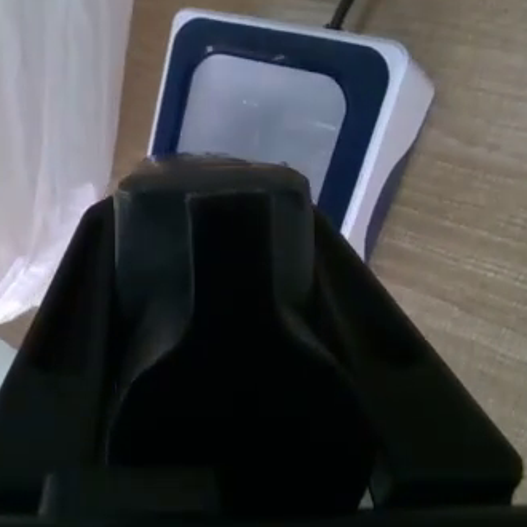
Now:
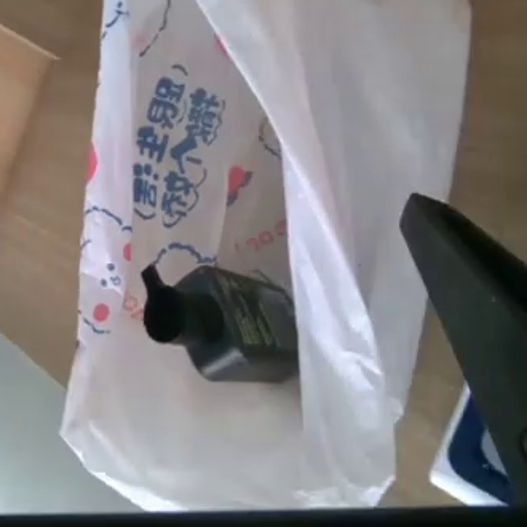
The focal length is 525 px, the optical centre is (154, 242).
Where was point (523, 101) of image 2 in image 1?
out of view
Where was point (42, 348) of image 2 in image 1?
out of view
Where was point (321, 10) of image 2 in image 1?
out of view
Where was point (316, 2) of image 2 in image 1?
out of view
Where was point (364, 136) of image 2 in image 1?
out of view
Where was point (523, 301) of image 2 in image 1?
on the gripper
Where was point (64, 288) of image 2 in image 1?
out of view
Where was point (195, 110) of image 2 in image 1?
out of view
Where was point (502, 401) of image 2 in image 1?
on the gripper
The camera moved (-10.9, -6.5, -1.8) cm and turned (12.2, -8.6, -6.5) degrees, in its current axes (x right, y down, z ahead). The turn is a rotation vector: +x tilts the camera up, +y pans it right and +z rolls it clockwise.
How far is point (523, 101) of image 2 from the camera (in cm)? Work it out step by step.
Same point in image 1: out of view, so can't triangulate
Depth ~ 31.3 cm
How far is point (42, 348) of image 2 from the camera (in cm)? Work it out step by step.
Same point in image 1: out of view, so can't triangulate
Depth ~ 53.8 cm
